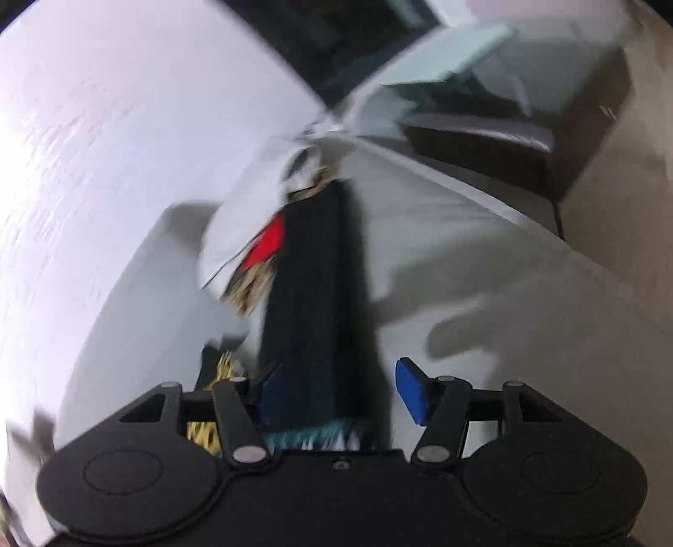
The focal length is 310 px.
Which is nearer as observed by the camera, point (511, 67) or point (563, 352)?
point (563, 352)

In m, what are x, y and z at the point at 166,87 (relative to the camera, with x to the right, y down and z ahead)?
(-0.313, -0.357, 0.400)

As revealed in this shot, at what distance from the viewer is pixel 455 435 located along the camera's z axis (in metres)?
0.063

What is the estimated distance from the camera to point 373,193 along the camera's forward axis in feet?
0.977

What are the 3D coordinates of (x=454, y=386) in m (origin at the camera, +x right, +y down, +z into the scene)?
(0.034, 0.030, 0.091)

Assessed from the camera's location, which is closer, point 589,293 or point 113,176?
point 589,293

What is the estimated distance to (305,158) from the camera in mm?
322

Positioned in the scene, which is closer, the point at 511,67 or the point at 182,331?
the point at 511,67

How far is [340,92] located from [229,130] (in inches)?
10.29

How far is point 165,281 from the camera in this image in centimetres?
45.8

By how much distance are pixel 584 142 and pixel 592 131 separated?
19mm

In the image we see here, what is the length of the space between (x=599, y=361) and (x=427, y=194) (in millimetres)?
193

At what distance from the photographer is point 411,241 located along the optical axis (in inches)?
9.50

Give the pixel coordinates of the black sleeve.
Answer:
[311,294]

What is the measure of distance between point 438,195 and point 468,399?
21.0cm

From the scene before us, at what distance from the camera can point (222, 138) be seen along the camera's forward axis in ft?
1.611

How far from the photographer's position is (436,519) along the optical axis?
0.040 meters

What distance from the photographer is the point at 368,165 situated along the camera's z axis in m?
0.329
